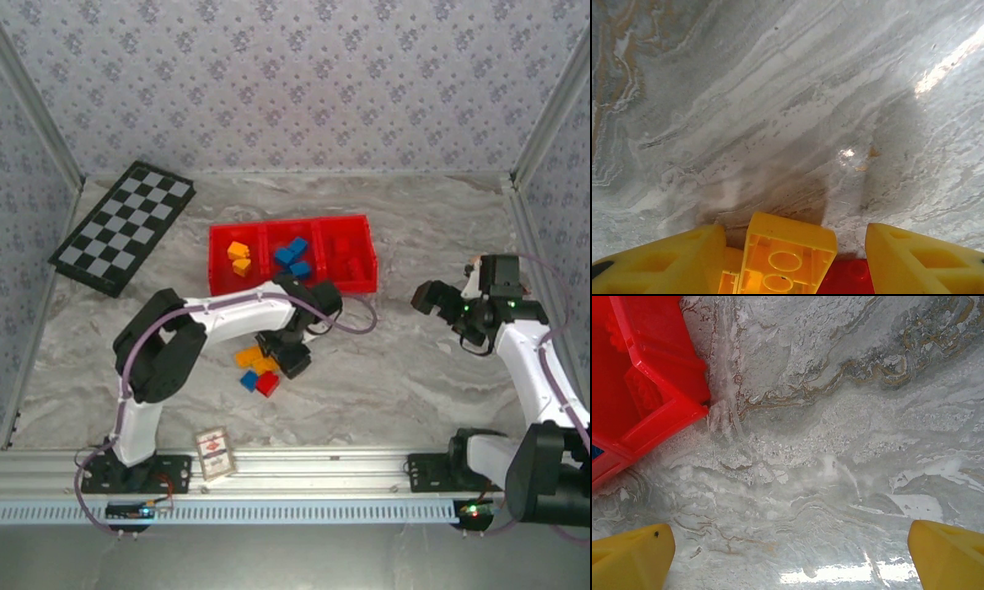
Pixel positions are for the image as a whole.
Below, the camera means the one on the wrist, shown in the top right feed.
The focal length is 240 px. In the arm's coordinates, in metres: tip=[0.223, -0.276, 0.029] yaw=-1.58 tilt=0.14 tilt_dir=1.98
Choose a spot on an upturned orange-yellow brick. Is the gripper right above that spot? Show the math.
Upturned orange-yellow brick: pixel (788, 254)
Where the gripper would land: (794, 237)
Gap right in the image ≈ -0.002 m
Gap up in the image ≈ -0.004 m
Image right, in the arm's axes = (cos(yaw), sin(yaw)) = (cos(-1.58), sin(-1.58)) = (-0.009, -1.000)
Image up, in the arm's axes = (-sin(yaw), cos(yaw)) = (1.000, -0.009)
Move = gap right × image right + gap up × image up = -0.002 × (-0.009, -1.000) + (-0.004) × (1.000, -0.009) = (-0.004, 0.002) m
Goal = tip + move = (0.223, -0.276) + (-0.004, 0.002) = (0.219, -0.274) m
Distance to move = √((-0.004)² + 0.002²) = 0.004 m
Lined up (within 0.02 m)? 0.004 < 0.02, so yes
